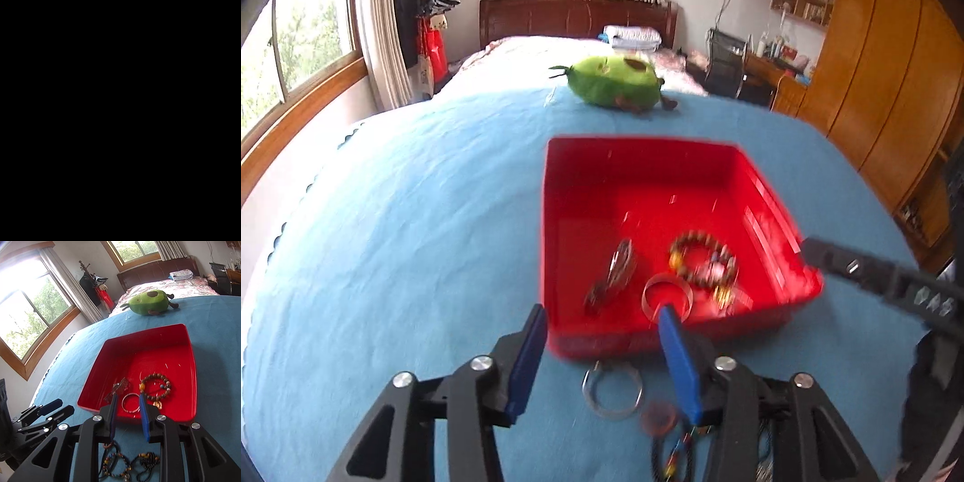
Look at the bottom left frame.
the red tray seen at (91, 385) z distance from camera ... 29 centimetres
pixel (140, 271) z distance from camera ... 188 centimetres
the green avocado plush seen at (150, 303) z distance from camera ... 42 centimetres
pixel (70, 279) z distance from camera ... 144 centimetres
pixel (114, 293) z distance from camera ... 241 centimetres
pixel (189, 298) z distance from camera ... 43 centimetres
